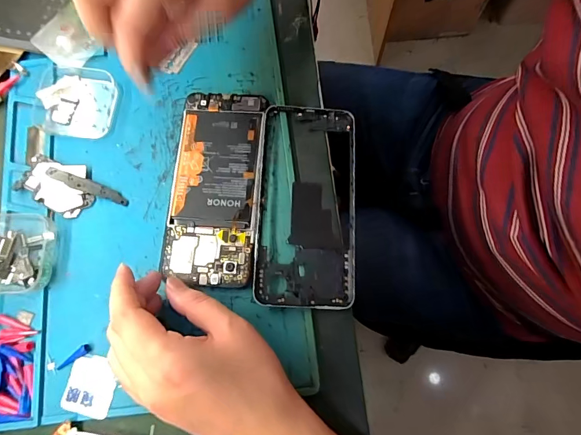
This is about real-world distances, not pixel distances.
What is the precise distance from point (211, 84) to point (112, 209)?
0.140 metres

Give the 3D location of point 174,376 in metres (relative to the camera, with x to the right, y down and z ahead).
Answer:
(-0.065, 0.088, 0.200)

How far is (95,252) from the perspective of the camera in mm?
296

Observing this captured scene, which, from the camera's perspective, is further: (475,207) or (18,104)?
(475,207)

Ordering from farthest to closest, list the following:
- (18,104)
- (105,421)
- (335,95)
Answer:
(335,95) → (18,104) → (105,421)

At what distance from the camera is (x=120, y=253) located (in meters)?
0.295

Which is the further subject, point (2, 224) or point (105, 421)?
point (2, 224)

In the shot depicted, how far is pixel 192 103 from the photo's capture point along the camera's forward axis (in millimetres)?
316

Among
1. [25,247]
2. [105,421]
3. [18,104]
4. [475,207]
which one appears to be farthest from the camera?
[475,207]

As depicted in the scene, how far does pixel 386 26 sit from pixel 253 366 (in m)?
1.161

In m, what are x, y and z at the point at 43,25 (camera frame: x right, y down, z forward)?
(-0.231, -0.179, 0.337)

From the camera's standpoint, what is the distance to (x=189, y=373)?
0.202m

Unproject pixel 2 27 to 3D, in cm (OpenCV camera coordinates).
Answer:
(-27.1, -17.9, 33.9)

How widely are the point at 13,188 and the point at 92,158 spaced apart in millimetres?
68

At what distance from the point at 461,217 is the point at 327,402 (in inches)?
10.52

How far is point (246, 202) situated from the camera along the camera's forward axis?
28.6 centimetres

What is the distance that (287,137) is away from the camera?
31.2cm

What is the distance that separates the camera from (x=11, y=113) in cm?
32.9

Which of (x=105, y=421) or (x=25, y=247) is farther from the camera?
(x=25, y=247)

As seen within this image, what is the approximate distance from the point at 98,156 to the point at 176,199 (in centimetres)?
8.6

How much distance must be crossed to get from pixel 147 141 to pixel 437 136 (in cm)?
38.7

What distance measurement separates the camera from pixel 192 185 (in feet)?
0.975

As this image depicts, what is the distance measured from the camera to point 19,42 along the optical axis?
1.107 feet
